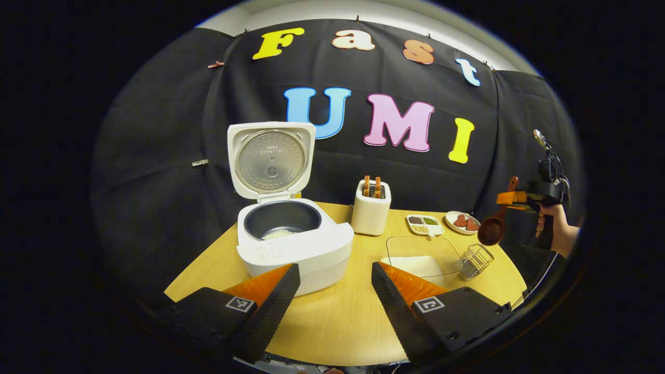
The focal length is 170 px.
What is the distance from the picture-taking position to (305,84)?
2.133ft

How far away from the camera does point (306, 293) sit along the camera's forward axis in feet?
0.984

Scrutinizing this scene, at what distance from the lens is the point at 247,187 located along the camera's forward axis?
1.436 feet

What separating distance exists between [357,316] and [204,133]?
112.9cm

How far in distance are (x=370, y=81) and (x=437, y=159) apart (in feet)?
1.841

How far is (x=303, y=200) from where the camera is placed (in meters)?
0.499

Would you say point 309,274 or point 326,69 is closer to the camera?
point 309,274

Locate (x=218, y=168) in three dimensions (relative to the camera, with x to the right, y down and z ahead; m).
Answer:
(-0.672, -0.147, 0.787)

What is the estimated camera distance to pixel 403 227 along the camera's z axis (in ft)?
2.068

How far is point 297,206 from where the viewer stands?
0.487m

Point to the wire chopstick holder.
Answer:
[475,261]

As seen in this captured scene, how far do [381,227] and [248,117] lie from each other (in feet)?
2.828

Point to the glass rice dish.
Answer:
(421, 254)

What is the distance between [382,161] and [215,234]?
3.583ft

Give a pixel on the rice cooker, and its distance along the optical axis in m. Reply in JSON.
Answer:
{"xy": [291, 244], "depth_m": 0.259}

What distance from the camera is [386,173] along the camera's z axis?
2.537 feet

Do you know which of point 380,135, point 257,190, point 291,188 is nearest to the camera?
point 257,190

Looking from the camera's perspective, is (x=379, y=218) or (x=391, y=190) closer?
(x=379, y=218)

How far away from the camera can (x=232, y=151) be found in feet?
1.172

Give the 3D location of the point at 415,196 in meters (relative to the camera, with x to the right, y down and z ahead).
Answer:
(0.423, 0.031, 0.800)
